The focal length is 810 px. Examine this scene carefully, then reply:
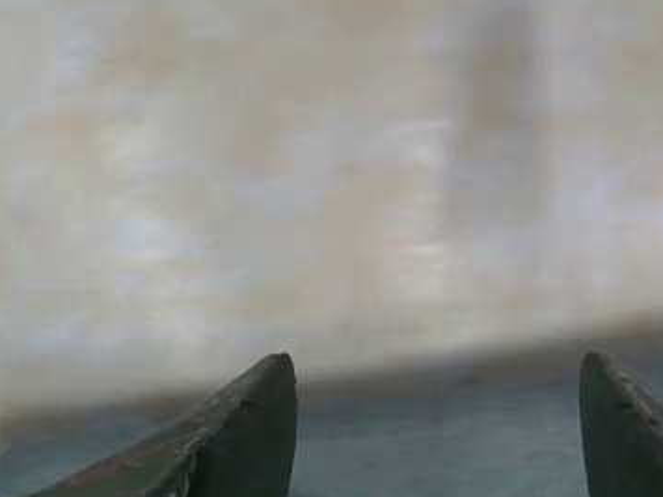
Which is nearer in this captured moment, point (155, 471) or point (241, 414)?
point (155, 471)

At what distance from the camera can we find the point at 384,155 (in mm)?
244

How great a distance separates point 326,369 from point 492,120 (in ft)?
0.322

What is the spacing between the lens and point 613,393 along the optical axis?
0.379 ft

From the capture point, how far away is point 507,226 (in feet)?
0.786

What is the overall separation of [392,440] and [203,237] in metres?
0.088

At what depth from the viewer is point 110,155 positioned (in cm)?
26.9

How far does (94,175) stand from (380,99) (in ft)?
0.320

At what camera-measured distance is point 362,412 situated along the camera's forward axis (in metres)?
0.252

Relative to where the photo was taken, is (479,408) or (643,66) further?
(479,408)

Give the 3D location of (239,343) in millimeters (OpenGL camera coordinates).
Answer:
(-29, -31, -274)

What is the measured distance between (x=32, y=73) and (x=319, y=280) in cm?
11.0

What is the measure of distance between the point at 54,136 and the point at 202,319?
0.243ft

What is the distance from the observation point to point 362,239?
0.831ft

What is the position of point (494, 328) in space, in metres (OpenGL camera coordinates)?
(0.052, -0.025, -0.249)

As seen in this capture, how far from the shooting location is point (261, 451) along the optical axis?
0.402 feet

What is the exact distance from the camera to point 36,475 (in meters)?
0.302

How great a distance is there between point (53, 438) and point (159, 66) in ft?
0.460

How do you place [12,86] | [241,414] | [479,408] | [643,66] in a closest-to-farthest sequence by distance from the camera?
[241,414], [643,66], [479,408], [12,86]

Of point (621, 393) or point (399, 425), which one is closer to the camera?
point (621, 393)

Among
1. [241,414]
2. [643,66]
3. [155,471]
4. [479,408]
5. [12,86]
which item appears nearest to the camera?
[155,471]

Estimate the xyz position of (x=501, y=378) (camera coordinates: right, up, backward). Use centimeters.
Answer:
(5.4, -4.1, -24.9)

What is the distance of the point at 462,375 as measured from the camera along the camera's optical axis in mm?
256
